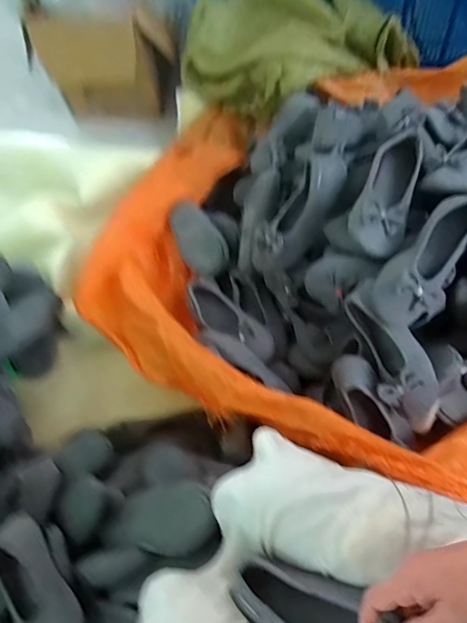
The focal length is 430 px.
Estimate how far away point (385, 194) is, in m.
0.695
